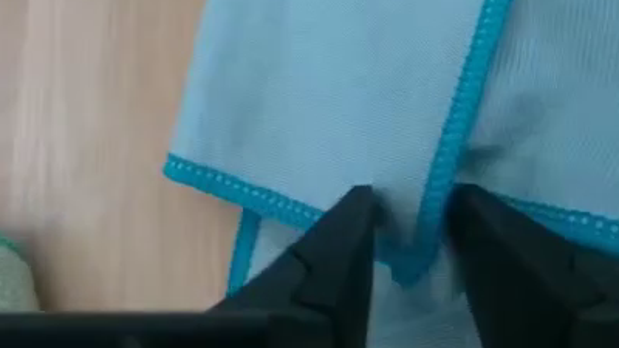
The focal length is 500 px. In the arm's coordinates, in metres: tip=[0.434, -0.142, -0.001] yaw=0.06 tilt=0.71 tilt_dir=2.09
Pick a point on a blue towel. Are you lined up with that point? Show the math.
Blue towel: pixel (461, 33)
Where the gripper would land if lowered straight down: (417, 211)
Gap right in the picture: about 0.013 m
Gap up in the picture: about 0.037 m
Picture right, in the arm's axes = (cos(yaw), sin(yaw)) = (cos(0.06), sin(0.06)) = (0.998, 0.060)
Picture up, in the arm's axes = (-sin(yaw), cos(yaw)) = (-0.060, 0.998)
Move = gap right * picture right + gap up * picture up = 0.013 * (0.998, 0.060) + 0.037 * (-0.060, 0.998) = (0.011, 0.038) m
Target = tip + move = (0.434, -0.142) + (0.011, 0.038) = (0.445, -0.104) m
Distance to move = sqrt(0.011^2 + 0.038^2) = 0.040 m
Lined up (within 0.02 m)? 0.040 >= 0.02, so no
